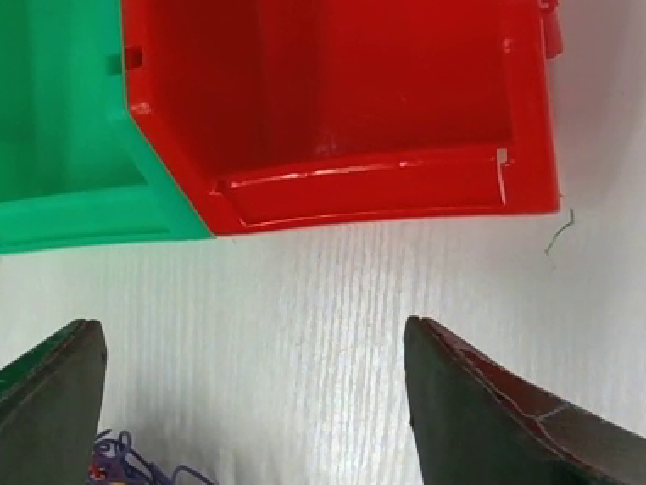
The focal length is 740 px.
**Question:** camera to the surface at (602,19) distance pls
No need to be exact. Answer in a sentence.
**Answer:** From where the picture was taken, the surface at (602,19) is about 25cm away.

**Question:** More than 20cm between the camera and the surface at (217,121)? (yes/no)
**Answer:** Yes

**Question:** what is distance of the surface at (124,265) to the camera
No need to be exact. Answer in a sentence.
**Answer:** Relative to the camera, the surface at (124,265) sits at a depth of 32cm.

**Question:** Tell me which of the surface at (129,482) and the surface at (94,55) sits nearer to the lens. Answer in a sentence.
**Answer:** In this photo, of the surface at (129,482) and the surface at (94,55), the one closer to the camera is the surface at (129,482).

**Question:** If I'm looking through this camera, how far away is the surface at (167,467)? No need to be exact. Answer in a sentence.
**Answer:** The surface at (167,467) is at a depth of 32cm.

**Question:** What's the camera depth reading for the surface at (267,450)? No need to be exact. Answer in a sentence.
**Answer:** The estimated depth of the surface at (267,450) from the camera is 30cm.

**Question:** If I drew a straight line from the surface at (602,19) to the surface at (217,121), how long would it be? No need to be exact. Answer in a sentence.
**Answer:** Measured in 3D, the distance from the surface at (602,19) to the surface at (217,121) is 13cm.

